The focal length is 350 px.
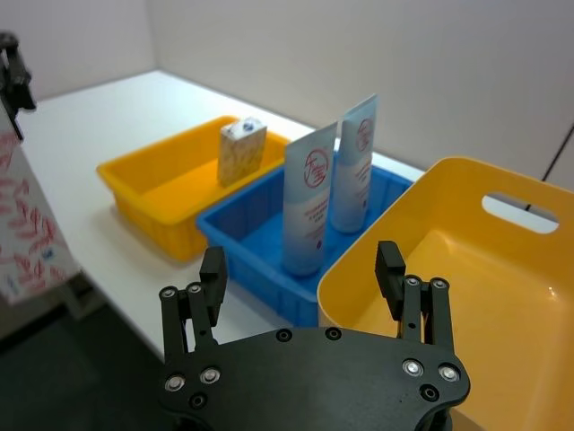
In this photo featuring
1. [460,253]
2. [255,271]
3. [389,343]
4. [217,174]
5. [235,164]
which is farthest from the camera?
[217,174]

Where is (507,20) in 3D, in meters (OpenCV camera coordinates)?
(0.284, -0.251, 0.453)

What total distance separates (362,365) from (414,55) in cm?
55.3

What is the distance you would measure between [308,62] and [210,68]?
290 mm

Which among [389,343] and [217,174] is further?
[217,174]

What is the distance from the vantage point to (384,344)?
114mm

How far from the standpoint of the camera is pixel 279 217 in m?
0.500

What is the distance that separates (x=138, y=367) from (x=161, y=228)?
81.9cm

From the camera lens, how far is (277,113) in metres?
0.779

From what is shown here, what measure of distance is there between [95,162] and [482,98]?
0.643 m

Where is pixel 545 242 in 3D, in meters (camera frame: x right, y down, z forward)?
(0.299, 0.034, 0.405)

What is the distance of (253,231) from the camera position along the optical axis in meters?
0.472

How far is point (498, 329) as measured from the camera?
37.1 cm

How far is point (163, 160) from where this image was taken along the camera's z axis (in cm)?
54.7

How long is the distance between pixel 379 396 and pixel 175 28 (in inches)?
37.11

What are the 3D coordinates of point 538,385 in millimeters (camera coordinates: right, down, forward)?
(230, 158, 320)

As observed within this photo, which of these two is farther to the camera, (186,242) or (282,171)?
(282,171)

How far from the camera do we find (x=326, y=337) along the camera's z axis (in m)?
0.117

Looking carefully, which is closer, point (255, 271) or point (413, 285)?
point (413, 285)

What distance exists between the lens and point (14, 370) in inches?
40.51

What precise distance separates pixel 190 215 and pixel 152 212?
0.048 metres

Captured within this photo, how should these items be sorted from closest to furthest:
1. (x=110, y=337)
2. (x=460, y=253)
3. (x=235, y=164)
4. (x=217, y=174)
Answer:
(x=460, y=253), (x=235, y=164), (x=217, y=174), (x=110, y=337)

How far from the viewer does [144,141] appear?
2.225 ft
